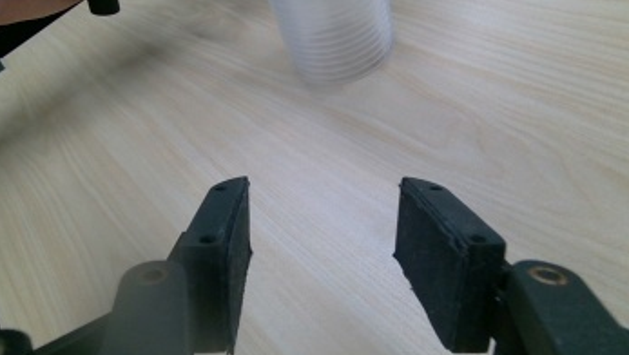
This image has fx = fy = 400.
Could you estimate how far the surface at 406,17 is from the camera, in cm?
Roughly 27.4 cm from the viewpoint.
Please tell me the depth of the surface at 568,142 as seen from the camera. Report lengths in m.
0.188 m from the camera.
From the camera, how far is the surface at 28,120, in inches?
It's 13.3 in away.
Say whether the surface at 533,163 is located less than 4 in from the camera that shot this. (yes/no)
No.
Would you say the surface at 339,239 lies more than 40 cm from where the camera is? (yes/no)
No.
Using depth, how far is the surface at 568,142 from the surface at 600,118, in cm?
About 2.0 cm.
